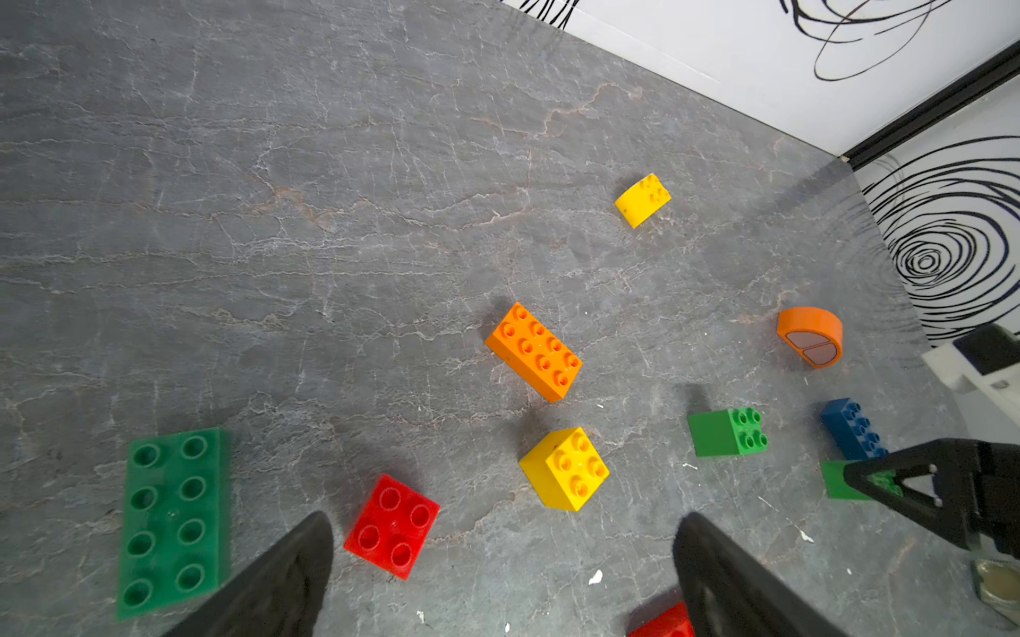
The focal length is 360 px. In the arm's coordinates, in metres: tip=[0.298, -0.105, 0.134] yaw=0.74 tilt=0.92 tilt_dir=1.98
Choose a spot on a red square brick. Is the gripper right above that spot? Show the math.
Red square brick: at (392, 527)
Going straight down, the gripper lands at: (433, 503)
Offset right in the picture ≈ -0.018 m
Offset up in the picture ≈ -0.008 m
Picture right, in the arm's axes = (cos(yaw), sin(yaw)) = (cos(0.74), sin(0.74)) = (0.738, 0.674)
Picture up, in the arm's axes = (-sin(yaw), cos(yaw)) = (-0.674, 0.738)
Move = offset right · picture right + offset up · picture up = -0.018 · (0.738, 0.674) + (-0.008) · (-0.674, 0.738) = (-0.008, -0.018) m
Goal = tip + move = (0.298, -0.105) + (-0.008, -0.018) = (0.290, -0.123) m
Distance to move = √((-0.008)² + (-0.018)²) = 0.01970 m
Lined up (within 0.02 m)? 0.01970 < 0.02, so yes
